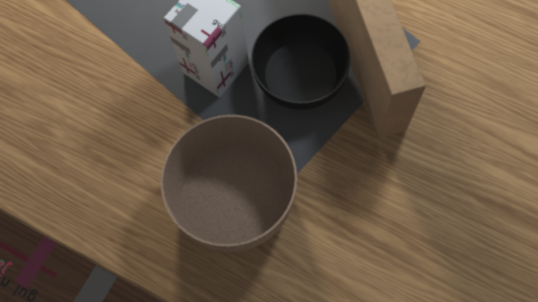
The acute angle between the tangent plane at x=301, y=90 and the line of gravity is 90 degrees.
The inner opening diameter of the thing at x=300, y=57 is 8.9 cm.
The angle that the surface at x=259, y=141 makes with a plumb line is 12 degrees.
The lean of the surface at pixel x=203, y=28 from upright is 90 degrees.
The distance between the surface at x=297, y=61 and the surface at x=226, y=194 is 14.7 cm.
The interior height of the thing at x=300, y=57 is 3.6 cm.
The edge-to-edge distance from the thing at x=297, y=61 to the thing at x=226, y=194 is 3.3 cm.
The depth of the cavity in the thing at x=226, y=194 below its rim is 5.5 cm.
